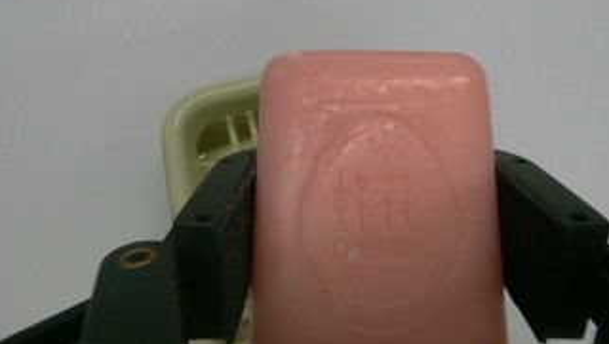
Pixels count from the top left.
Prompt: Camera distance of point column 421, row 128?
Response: 8.1 cm.

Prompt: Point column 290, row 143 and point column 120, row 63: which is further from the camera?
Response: Point column 120, row 63.

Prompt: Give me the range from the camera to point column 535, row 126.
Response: 18.8 cm.

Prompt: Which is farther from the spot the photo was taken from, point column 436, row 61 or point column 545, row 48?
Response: Point column 545, row 48.

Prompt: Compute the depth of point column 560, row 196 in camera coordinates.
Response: 7.3 cm.

